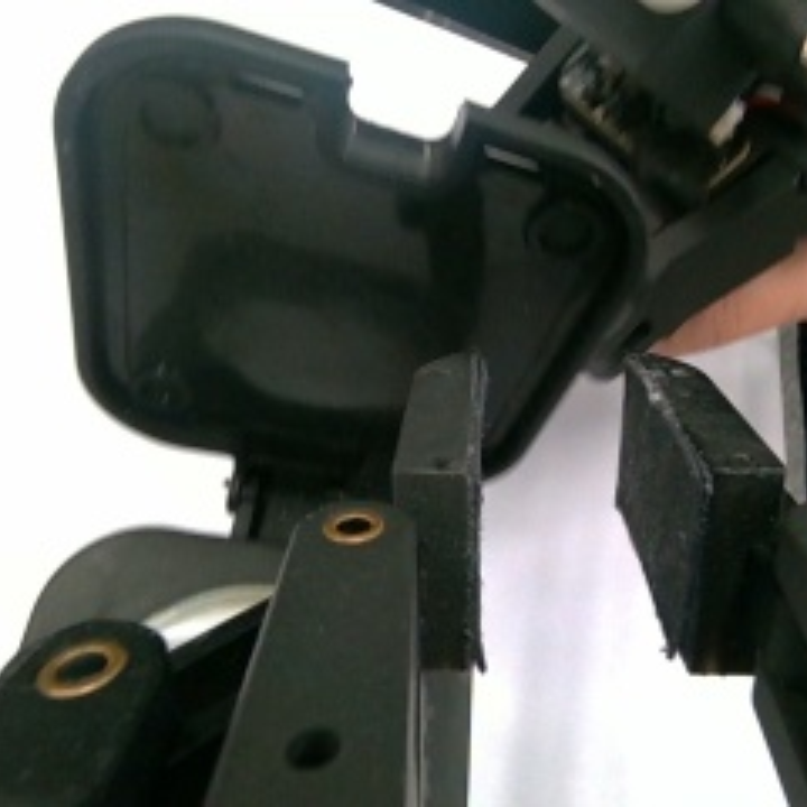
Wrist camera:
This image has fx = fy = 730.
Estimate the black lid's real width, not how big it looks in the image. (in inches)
2.8
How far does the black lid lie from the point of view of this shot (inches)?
3.8
